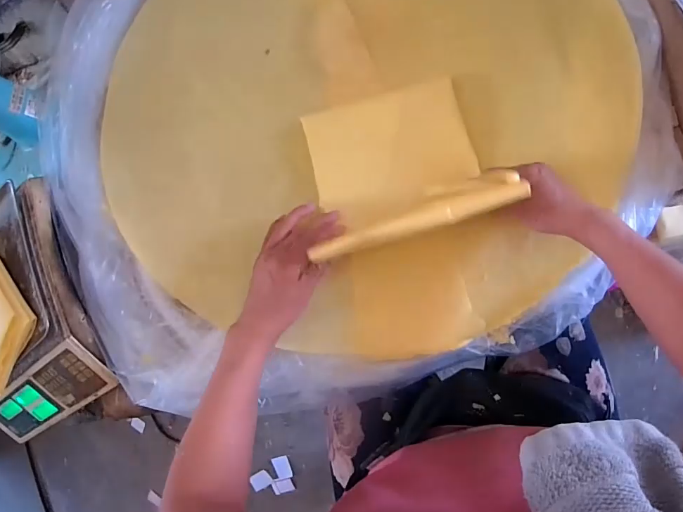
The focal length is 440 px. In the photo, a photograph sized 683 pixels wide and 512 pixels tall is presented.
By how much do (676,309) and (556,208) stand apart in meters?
0.151

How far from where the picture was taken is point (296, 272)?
43.7cm

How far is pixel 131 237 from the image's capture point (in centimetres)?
55.1

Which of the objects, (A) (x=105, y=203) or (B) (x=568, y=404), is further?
(A) (x=105, y=203)

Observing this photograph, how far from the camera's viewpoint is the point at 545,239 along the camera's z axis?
45.9 cm

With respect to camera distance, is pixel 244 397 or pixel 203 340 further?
pixel 203 340

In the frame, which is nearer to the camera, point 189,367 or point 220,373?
point 220,373

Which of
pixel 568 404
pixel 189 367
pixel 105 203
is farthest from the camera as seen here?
pixel 105 203

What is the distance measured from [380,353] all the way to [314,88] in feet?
1.133

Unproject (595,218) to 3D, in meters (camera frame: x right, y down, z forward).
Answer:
(0.235, -0.032, 0.353)

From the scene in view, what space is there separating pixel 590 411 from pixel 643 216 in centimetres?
24.2

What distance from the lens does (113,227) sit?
1.803 ft

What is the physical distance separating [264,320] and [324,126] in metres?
0.252

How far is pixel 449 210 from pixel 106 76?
2.072ft

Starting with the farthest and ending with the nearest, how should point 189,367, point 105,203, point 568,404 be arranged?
1. point 105,203
2. point 189,367
3. point 568,404

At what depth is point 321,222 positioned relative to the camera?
47.0 cm

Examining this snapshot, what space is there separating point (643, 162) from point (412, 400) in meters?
0.408

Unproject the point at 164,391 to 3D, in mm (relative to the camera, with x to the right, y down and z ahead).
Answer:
(-214, 162, 470)

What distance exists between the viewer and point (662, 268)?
30.5cm

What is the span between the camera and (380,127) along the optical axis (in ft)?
1.670

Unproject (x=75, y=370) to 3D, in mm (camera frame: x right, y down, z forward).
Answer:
(-373, 163, 506)

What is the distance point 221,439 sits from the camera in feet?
1.192

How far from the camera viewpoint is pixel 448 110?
1.595 ft
